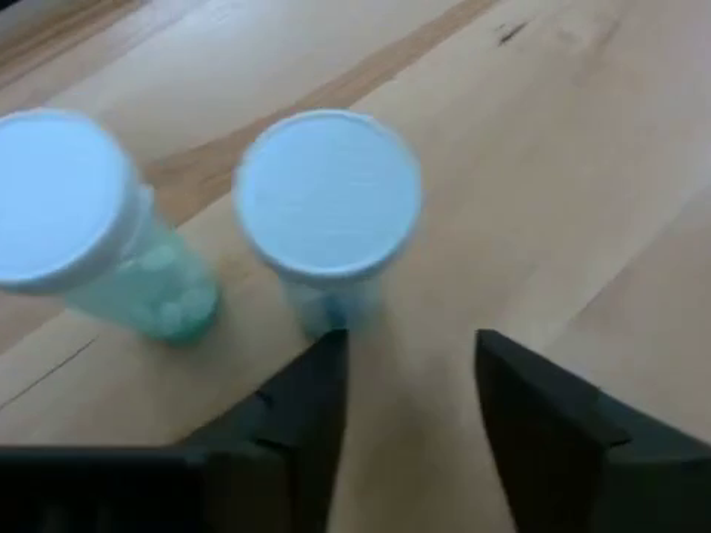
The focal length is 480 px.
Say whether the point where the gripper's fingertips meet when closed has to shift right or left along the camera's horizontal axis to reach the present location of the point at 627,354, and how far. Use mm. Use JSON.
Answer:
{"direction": "right", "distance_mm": 57}

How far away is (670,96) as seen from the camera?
0.150 meters

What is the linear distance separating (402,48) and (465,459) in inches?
4.83

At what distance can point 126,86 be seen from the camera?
14.3 centimetres

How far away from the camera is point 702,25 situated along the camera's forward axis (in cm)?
16.0

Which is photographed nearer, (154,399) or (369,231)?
(369,231)

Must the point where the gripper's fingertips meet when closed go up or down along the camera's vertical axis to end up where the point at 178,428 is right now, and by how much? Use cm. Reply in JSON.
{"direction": "down", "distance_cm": 1.8}

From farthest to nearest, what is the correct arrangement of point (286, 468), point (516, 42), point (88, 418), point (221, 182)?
1. point (516, 42)
2. point (221, 182)
3. point (88, 418)
4. point (286, 468)

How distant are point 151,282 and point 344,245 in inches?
1.71

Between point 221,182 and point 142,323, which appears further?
point 221,182

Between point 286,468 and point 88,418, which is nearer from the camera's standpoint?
point 286,468

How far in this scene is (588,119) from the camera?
14.6 cm

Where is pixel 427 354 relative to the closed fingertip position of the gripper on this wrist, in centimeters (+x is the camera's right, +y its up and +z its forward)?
(0.3, -0.2, 1.2)

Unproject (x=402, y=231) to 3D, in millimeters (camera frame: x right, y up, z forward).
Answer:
(6, 5, 65)

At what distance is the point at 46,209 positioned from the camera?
0.067 metres

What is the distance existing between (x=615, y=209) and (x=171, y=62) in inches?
5.48

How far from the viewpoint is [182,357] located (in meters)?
0.119

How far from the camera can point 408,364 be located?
12.0 cm

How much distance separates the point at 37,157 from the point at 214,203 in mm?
64

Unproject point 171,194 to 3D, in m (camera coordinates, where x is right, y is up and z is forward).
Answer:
(-0.050, 0.020, 0.133)

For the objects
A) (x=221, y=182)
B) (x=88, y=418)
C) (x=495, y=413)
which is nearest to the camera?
(x=495, y=413)

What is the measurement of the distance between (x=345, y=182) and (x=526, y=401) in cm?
4.7

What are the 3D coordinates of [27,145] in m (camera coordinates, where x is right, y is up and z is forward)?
(-0.047, 0.017, 0.070)

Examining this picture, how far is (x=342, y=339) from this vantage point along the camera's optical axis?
0.099 meters

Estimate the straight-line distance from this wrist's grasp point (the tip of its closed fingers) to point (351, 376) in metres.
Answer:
0.020

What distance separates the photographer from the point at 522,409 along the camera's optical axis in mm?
81

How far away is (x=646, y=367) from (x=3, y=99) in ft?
0.630
